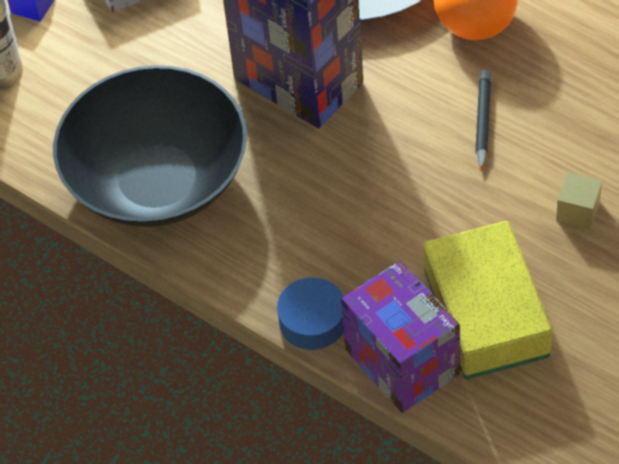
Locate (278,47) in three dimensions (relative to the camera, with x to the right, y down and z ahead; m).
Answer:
(-0.026, -0.154, 1.724)

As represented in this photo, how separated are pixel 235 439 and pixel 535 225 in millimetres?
826

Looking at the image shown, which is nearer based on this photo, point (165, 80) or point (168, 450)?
point (165, 80)

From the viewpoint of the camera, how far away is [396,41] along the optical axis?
183.0 centimetres

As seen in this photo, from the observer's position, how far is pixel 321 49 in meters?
1.705

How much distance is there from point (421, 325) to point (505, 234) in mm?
132

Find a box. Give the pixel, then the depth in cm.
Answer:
(401, 336), 156.6 cm

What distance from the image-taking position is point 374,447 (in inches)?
95.65

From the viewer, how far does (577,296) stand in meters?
1.668

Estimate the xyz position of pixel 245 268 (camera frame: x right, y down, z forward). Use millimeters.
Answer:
(-53, 30, 1702)

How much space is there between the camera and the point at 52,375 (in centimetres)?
251.1

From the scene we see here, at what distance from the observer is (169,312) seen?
2553 mm

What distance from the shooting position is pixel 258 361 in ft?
8.222

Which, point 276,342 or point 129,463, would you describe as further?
point 129,463

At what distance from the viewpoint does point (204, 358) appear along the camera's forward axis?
251.3cm

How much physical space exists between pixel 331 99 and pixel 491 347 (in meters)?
0.292

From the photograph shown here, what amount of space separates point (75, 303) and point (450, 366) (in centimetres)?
104.0

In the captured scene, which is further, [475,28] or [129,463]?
[129,463]

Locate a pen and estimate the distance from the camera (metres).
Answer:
(483, 116), 1.763 metres
